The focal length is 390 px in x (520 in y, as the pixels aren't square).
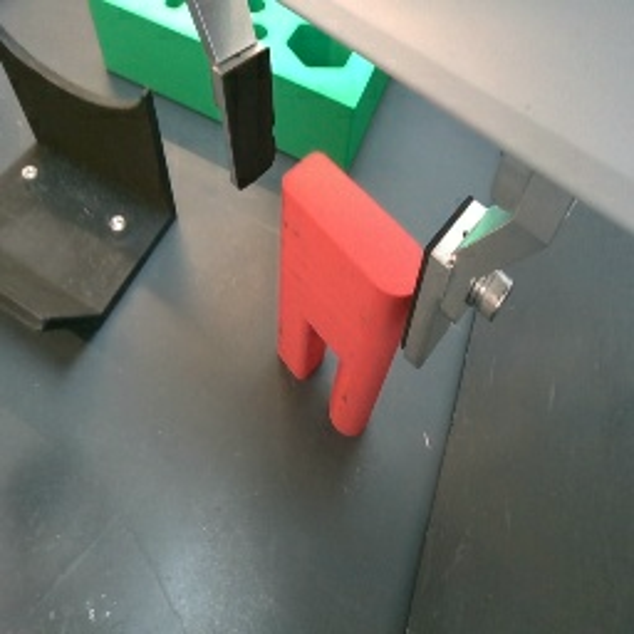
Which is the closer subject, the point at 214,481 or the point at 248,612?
the point at 248,612

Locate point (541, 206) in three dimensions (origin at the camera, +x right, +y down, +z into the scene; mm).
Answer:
(52, -18, 86)

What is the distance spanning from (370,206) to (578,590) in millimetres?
131

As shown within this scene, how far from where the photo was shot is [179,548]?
7.35 inches

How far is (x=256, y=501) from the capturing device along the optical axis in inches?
7.83

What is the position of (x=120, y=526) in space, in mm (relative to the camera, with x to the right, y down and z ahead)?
(-93, 77, 188)

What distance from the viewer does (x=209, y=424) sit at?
0.702 ft

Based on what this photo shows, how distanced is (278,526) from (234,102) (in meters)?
0.149

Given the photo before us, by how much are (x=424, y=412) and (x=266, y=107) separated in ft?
0.505

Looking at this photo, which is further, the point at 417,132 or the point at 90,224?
the point at 417,132

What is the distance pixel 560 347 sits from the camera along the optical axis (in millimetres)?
196

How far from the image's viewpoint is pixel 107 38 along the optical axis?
1.047ft

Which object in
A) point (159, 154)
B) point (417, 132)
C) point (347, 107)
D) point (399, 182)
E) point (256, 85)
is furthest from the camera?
point (417, 132)

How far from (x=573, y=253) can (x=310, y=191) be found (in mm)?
169

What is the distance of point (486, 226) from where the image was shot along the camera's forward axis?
102mm

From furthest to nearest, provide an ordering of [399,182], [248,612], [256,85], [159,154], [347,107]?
[399,182] > [347,107] > [159,154] > [248,612] > [256,85]

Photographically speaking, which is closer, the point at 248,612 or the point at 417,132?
the point at 248,612

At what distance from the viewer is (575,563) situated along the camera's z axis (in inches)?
5.67

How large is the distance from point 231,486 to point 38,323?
0.115 m

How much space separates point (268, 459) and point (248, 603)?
0.171 ft

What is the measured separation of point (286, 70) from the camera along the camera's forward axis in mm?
274

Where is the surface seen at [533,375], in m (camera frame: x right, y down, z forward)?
(0.116, 0.023, 0.198)

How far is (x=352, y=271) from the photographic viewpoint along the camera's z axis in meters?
0.142
